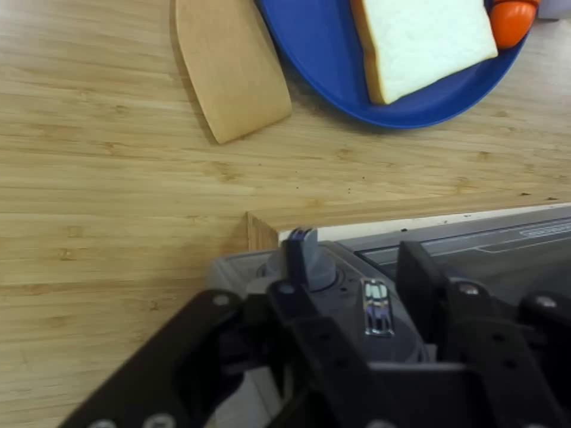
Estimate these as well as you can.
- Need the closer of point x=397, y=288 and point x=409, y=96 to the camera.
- Point x=397, y=288
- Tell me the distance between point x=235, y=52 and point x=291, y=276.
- 0.199 metres
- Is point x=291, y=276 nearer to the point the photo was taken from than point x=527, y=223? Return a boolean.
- True
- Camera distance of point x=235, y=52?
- 0.287 metres
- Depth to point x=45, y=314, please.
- 0.286 metres
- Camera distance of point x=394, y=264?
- 0.241 metres
